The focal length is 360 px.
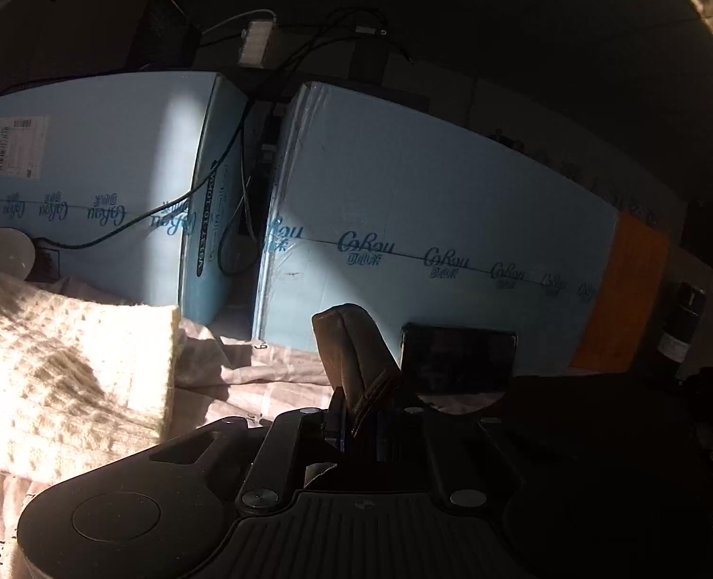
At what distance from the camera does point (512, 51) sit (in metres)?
2.485

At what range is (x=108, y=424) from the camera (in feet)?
0.500

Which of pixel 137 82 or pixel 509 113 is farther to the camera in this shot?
pixel 509 113

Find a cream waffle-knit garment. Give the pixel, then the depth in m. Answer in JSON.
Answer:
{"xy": [70, 362], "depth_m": 0.183}

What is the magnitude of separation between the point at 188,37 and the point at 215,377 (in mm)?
390

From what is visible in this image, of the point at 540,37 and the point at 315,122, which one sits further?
the point at 540,37

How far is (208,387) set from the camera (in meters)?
0.256

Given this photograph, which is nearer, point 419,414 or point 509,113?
point 419,414

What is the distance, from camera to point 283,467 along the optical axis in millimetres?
68

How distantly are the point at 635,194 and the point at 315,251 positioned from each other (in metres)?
5.553

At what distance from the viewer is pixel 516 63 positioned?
2.710 metres

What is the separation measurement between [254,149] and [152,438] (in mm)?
275

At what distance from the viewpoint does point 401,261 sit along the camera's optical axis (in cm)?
32.5

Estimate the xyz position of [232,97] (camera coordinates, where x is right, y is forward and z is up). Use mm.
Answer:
(-114, 276, 177)

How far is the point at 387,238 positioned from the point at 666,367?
0.573 meters

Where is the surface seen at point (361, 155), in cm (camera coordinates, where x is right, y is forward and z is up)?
(0.3, 28.5, 11.4)

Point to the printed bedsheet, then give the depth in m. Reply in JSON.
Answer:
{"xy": [269, 371], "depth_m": 0.283}

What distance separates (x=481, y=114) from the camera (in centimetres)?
352.8

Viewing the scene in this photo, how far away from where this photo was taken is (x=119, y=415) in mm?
171
